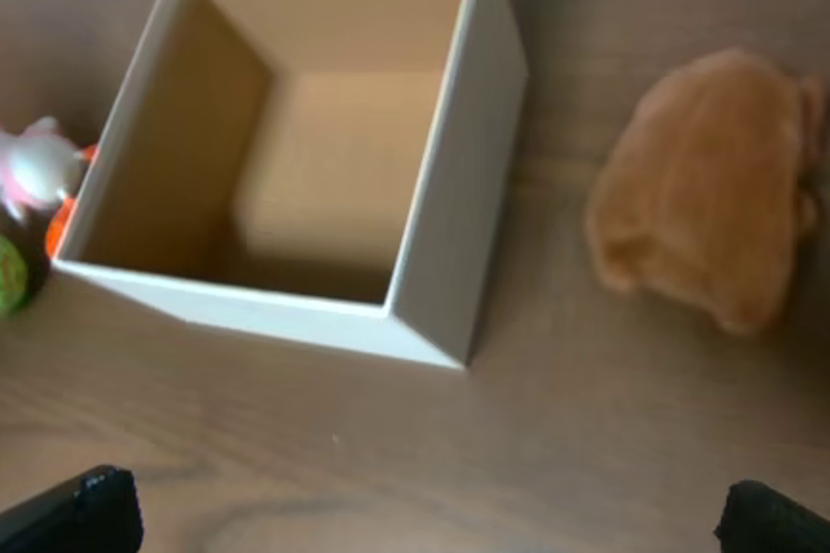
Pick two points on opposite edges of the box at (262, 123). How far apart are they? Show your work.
Actual span ≈ 20.5 cm
Edge pixels: (118, 95), (505, 172)
Span in the image = √((505 - 118)² + (172 - 95)²) = 395 px
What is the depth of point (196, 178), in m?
0.374
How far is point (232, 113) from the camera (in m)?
0.396
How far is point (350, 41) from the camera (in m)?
0.369
